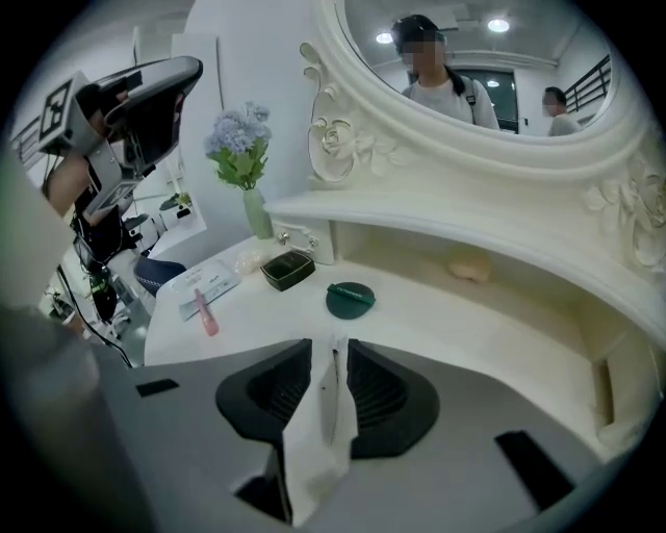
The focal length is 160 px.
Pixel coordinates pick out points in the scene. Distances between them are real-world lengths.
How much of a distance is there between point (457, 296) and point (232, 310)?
28.3cm

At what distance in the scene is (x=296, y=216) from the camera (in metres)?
0.23

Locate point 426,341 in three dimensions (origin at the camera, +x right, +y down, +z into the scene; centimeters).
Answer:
(8.3, 7.1, 12.4)

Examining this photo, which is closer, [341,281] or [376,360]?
[376,360]

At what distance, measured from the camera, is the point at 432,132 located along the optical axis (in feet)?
0.47

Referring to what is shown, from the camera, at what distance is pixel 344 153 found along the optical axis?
246mm

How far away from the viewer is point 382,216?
0.497 ft

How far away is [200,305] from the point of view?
18.4 centimetres

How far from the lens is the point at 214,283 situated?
0.742 ft

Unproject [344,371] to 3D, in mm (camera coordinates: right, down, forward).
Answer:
(8, 87, 115)

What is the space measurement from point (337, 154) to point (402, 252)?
210 mm

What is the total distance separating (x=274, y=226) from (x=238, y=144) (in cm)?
16.1

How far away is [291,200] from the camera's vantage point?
11.23 inches

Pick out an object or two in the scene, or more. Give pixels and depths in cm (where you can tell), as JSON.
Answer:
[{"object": "white leaflet", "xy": [213, 278], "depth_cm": 24.1}, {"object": "round green compact", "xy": [349, 298], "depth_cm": 17.2}, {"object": "pink tube", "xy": [207, 311], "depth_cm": 17.5}, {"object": "black square compact", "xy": [287, 270], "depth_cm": 21.7}, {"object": "thin white packet", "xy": [321, 438]}, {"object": "beige puff", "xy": [471, 270], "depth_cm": 16.4}]

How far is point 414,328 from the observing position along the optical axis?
0.14 meters

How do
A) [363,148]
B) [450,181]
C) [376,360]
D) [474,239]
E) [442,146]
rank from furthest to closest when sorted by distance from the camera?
1. [363,148]
2. [450,181]
3. [442,146]
4. [474,239]
5. [376,360]

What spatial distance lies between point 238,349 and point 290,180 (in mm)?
445

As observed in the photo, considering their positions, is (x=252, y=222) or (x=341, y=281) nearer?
(x=341, y=281)
